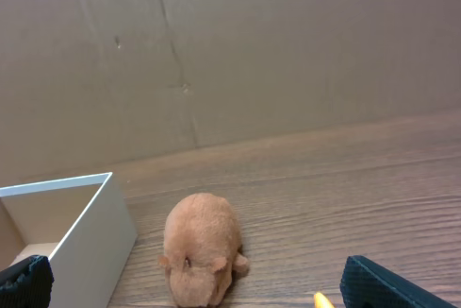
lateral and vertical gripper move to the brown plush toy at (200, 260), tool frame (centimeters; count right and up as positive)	[1, -12]
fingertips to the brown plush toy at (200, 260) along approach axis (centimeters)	14
